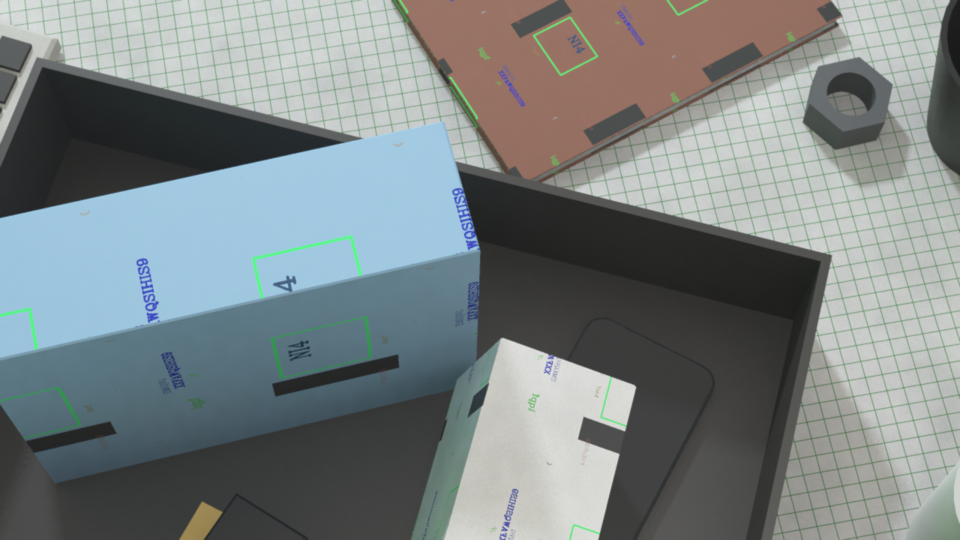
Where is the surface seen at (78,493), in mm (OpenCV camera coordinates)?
(-187, 104, 850)

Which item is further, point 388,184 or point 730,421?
point 730,421

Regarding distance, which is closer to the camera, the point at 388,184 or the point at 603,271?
the point at 388,184

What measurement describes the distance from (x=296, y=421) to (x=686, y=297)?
199 mm

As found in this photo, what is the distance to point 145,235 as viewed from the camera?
0.73 meters

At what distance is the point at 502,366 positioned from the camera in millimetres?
779

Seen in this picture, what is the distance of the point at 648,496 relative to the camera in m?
0.84

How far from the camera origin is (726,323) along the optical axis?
88.8 cm

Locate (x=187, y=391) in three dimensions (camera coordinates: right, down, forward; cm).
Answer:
(-12.6, 5.2, 78.7)

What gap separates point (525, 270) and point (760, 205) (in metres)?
0.12

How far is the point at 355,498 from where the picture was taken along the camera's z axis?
85.1 centimetres

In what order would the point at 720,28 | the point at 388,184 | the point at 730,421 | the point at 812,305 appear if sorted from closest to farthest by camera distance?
the point at 388,184 < the point at 812,305 < the point at 730,421 < the point at 720,28

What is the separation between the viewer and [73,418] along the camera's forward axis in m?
0.78

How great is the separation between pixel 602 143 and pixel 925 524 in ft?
0.82

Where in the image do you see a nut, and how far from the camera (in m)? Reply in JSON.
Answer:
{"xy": [855, 84], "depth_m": 0.934}

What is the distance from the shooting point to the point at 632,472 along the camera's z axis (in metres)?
0.85

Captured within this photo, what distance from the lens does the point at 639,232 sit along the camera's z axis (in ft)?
2.78

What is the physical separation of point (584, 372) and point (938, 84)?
239 mm
